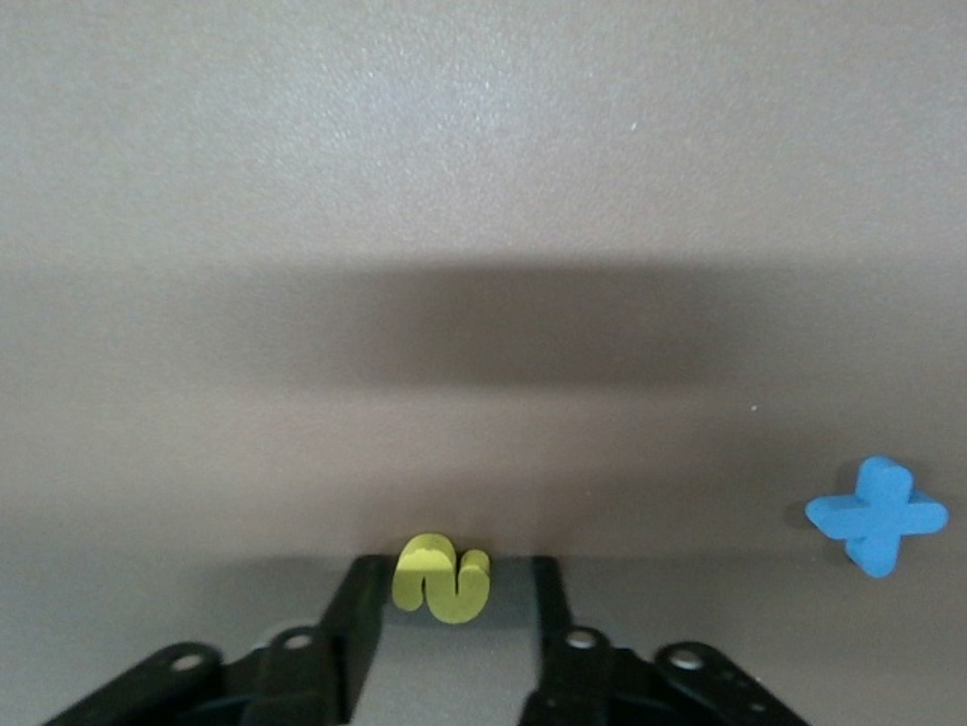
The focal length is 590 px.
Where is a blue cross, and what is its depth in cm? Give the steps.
Pixel: (877, 516)
Opposite edges: (845, 547), (913, 476)
Apparent span = √((913 − 845)² + (547 − 476)²) = 98 px
Real span ≈ 2.5 cm
Distance from the camera = focal length × real span / apparent span = 590 × 2.5 / 98 = 15.1 cm
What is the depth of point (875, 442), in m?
0.14
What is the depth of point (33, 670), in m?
0.17
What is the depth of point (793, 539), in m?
0.15
